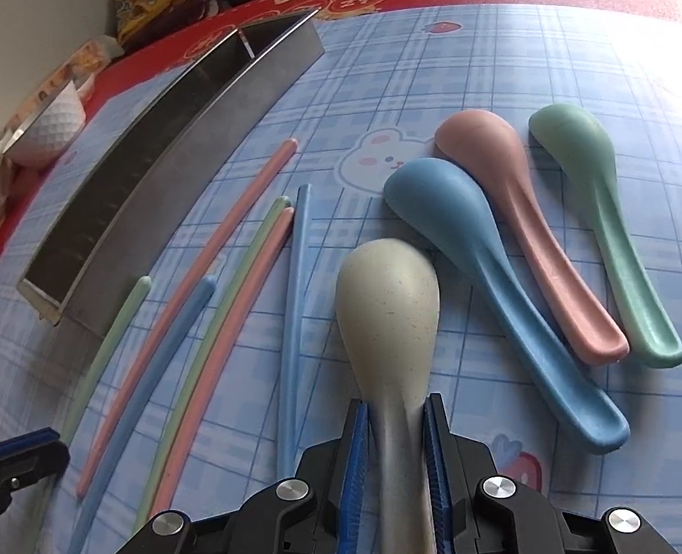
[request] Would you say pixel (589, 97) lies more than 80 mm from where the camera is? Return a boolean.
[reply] True
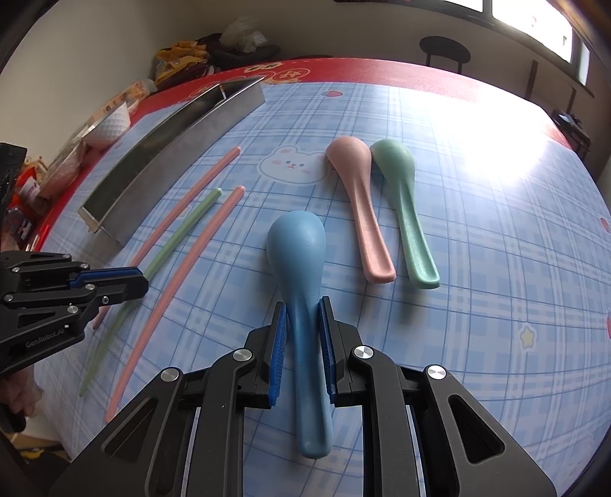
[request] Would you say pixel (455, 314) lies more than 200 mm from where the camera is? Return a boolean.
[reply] False
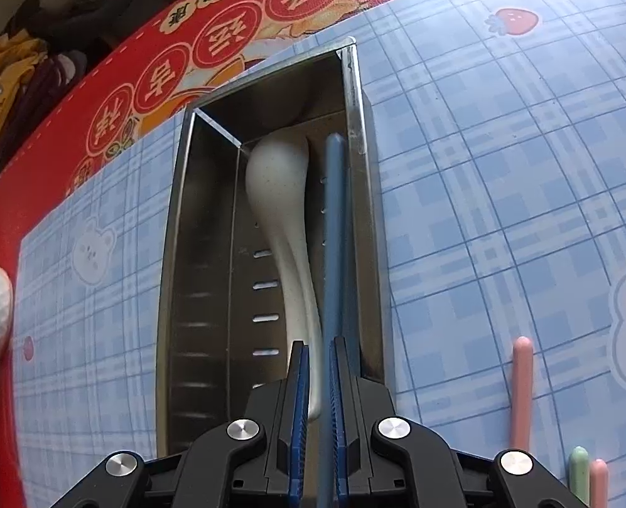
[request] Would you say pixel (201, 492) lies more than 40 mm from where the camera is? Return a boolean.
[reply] True
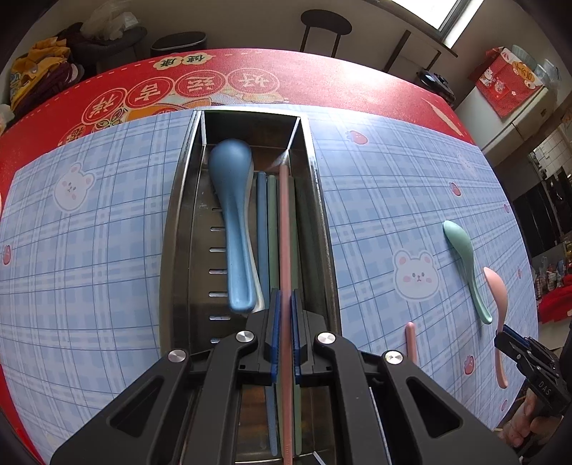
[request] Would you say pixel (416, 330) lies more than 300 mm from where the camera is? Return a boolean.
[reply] False
